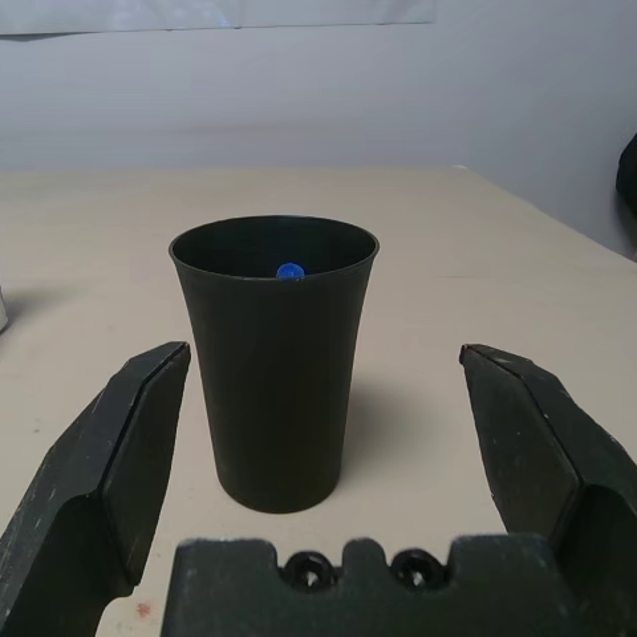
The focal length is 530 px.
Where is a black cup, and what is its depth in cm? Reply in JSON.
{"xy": [275, 339], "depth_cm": 18.7}
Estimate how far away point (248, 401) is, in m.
0.205
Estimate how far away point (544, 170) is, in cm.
134.3
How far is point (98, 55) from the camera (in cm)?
124.1
